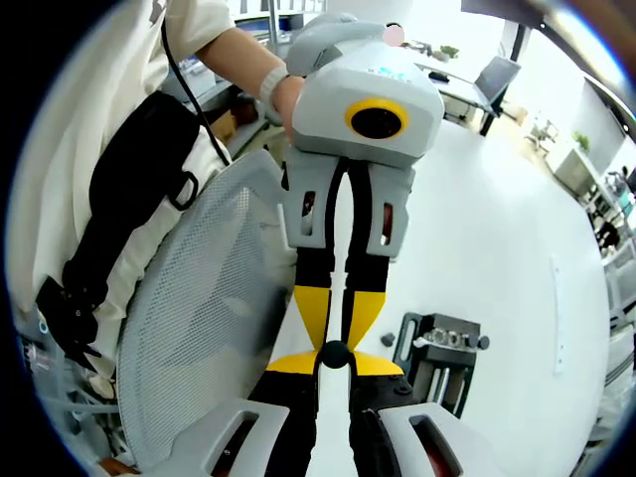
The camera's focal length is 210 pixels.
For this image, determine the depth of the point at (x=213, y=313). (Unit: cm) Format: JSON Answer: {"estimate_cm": 23.6}
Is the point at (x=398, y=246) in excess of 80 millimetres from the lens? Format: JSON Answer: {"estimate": true}
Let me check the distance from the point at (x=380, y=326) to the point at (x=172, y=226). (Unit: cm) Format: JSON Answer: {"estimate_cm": 28.3}
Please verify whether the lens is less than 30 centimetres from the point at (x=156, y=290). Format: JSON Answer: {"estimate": true}
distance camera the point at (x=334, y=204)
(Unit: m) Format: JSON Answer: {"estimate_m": 0.131}
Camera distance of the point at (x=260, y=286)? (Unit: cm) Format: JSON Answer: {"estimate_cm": 30.0}
